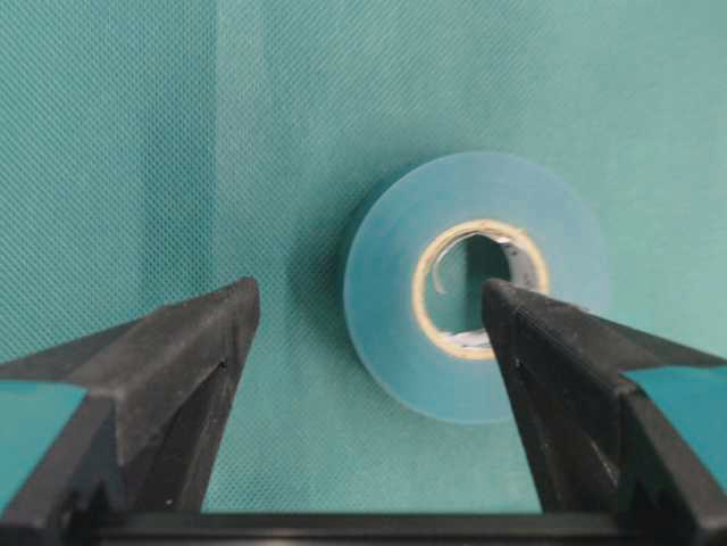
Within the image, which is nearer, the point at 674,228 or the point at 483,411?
the point at 483,411

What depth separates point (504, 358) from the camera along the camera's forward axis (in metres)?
0.157

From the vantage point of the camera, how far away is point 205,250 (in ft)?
0.637

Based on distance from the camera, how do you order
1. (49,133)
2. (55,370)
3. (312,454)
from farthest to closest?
(312,454)
(49,133)
(55,370)

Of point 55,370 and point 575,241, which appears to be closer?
point 55,370

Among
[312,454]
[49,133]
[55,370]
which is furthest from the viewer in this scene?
[312,454]

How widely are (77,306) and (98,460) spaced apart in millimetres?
107

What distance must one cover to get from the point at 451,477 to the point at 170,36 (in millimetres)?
147

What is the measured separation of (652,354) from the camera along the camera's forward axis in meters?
0.109

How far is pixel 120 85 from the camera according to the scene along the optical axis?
186mm

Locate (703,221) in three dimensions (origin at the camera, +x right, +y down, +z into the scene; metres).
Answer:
(0.109, -0.015, 0.223)

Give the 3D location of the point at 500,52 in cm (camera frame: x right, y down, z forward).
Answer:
(4.2, -6.1, 20.5)

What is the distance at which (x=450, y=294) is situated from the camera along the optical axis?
0.676 ft

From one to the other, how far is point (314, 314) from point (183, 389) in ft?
0.267

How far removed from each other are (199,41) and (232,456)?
113 mm

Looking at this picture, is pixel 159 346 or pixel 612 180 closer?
pixel 159 346

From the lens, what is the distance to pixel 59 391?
9.6cm

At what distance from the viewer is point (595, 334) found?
0.393 feet

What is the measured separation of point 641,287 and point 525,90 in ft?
0.230

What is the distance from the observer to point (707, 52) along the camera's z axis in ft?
0.714

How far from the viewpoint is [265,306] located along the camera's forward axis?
19.9 cm

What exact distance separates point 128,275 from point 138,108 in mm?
44

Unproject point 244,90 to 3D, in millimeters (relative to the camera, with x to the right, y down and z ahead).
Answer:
(-28, -47, 192)
